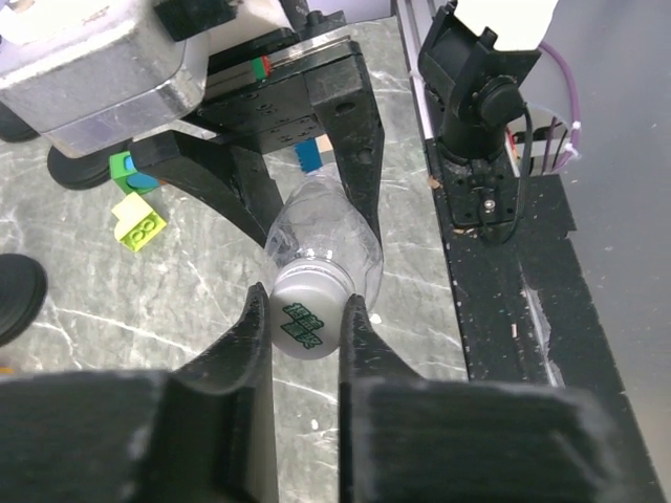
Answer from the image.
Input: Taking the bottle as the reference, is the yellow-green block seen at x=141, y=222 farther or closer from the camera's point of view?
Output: Farther
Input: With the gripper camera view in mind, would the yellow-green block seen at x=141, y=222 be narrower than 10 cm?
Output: Yep
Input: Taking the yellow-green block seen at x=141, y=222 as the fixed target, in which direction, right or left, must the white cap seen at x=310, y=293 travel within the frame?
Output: Left
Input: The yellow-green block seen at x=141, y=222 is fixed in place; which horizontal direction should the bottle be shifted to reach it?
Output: Left
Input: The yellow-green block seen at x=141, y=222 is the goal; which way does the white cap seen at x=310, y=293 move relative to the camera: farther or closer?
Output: Farther
